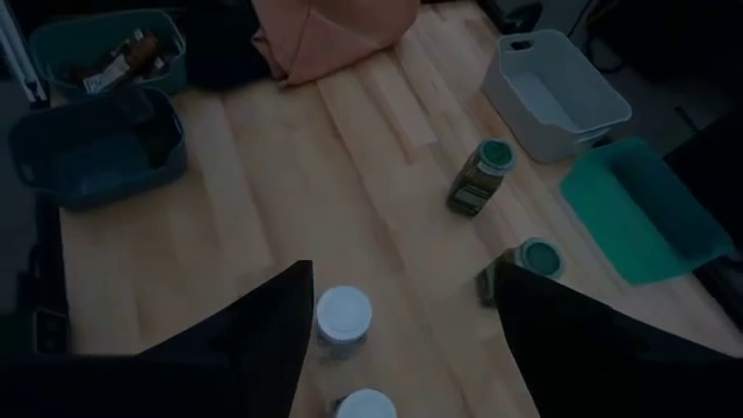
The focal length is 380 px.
**Question:** If a flashlight at the lid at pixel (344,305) were aimed straight at the green-lidded jar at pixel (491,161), which way across the photo would its beam point, right or left?
**Answer:** Right

**Question:** If I flick the green-lidded jar sideways toward whichever left-or-right border of the image is farthest, does it go left or right?
**Answer:** Left

